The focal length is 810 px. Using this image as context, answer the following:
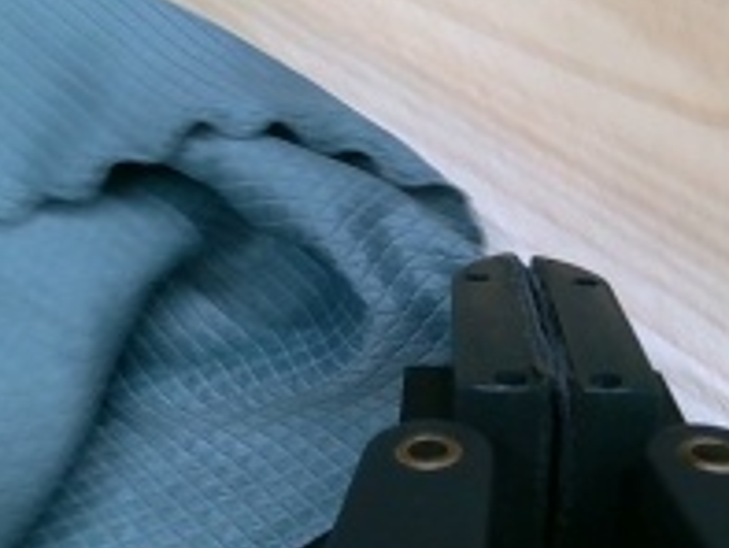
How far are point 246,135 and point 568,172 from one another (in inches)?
2.53

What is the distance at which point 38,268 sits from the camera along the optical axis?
0.103m

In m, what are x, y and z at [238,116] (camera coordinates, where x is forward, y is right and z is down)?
(0.110, -0.016, -0.021)

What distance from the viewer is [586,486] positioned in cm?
7.5

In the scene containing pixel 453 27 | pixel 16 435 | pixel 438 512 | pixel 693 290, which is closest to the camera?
pixel 438 512

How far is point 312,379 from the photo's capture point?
0.100 m

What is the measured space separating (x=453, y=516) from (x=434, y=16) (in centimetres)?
12.3

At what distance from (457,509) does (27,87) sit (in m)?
0.086

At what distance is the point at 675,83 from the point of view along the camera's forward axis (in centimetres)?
15.3

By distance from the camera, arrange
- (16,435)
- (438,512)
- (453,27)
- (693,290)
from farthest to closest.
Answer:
(453,27) > (693,290) > (16,435) > (438,512)

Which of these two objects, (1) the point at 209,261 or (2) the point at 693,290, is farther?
(2) the point at 693,290

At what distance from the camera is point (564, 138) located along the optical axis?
0.149 meters

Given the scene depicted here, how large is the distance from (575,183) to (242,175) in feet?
0.219

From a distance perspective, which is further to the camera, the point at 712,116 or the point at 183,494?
the point at 712,116

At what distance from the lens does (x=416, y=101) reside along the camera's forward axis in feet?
0.505

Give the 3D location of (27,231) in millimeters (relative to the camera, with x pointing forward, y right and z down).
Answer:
(106, -42, -5)

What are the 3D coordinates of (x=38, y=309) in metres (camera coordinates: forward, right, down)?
(0.101, -0.038, 0.004)

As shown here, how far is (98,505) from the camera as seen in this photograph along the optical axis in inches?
3.92

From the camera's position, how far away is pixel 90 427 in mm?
102

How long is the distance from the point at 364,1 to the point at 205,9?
31 millimetres

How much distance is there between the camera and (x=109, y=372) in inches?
4.02

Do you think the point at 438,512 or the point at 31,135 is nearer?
the point at 438,512

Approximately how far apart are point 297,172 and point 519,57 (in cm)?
7.0
